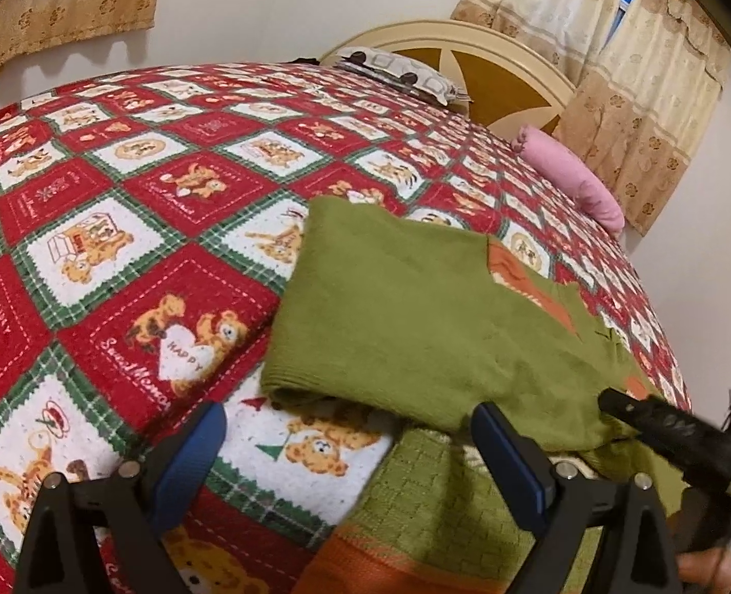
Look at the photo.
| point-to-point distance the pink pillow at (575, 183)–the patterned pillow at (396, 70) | 804 mm. |
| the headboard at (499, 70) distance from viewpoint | 1094 mm. |
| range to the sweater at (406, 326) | 137 mm. |
